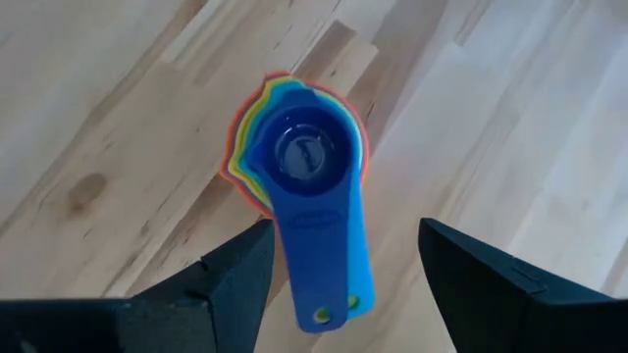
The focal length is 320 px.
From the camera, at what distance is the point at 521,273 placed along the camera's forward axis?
0.068 metres

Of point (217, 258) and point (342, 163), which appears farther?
point (342, 163)

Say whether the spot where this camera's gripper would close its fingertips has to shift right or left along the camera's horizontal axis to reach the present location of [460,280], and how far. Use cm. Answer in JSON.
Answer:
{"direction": "right", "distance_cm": 2.5}

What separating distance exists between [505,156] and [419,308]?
0.471ft

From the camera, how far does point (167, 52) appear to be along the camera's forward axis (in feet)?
0.789

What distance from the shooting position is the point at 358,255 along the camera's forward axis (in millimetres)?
178

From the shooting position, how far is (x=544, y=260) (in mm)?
259

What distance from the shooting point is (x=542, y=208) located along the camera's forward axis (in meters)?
0.264

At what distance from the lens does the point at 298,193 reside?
0.172 meters

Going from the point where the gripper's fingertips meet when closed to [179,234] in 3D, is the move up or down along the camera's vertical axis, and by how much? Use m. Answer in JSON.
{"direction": "down", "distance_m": 0.022}

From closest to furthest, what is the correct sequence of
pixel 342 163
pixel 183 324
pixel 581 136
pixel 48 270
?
pixel 183 324, pixel 342 163, pixel 48 270, pixel 581 136

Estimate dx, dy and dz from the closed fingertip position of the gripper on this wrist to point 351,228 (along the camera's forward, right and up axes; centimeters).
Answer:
(6.7, 0.6, -1.0)

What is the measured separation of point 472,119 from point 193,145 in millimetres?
224

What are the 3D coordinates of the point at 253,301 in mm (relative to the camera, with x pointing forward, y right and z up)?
(82, -17, -32)

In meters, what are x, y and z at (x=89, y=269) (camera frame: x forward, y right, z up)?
(0.218, -0.160, -0.063)

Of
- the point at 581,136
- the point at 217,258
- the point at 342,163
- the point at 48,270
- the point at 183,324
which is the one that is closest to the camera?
the point at 183,324

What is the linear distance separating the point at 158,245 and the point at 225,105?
0.370 ft

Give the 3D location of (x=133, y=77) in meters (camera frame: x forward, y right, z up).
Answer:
(0.235, -0.139, 0.074)

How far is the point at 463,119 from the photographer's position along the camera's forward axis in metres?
0.264

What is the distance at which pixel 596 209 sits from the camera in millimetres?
269

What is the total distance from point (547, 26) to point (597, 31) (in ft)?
0.163

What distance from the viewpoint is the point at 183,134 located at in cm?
23.6

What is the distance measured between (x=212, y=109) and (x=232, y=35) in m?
0.061

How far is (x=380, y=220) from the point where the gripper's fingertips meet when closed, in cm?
14.2

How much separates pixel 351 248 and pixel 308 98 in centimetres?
8.7

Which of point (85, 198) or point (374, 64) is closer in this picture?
point (85, 198)

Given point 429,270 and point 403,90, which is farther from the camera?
point 403,90
